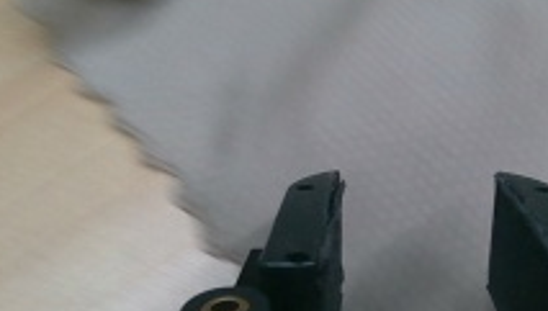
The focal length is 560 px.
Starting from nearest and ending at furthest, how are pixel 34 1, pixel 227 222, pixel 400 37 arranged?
pixel 227 222 < pixel 400 37 < pixel 34 1

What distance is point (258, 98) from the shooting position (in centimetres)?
14.5

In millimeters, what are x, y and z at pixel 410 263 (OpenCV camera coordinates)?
(30, 23, 117)

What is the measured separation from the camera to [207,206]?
0.13 meters

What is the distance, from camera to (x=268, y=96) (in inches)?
5.69

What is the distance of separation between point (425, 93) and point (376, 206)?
3.4cm

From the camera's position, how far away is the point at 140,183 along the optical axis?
136mm

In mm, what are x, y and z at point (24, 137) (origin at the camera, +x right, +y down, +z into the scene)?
(-60, -4, 147)

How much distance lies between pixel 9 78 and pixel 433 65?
11.0 cm

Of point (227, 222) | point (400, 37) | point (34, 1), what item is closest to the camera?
point (227, 222)

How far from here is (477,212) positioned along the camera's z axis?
4.76 inches

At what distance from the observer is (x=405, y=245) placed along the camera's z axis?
4.70 inches

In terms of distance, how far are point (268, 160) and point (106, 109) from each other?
0.04m

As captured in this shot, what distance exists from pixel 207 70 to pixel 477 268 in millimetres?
85

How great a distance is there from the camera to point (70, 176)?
140 mm

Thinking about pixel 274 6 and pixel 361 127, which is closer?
pixel 361 127

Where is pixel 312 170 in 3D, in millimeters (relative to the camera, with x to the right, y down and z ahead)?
(9, 4, 132)

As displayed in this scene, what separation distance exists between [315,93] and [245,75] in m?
0.02

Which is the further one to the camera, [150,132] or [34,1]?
[34,1]

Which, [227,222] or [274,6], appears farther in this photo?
[274,6]

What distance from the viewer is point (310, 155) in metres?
0.13

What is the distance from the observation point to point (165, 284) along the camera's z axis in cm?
12.3

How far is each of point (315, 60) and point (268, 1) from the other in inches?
0.99
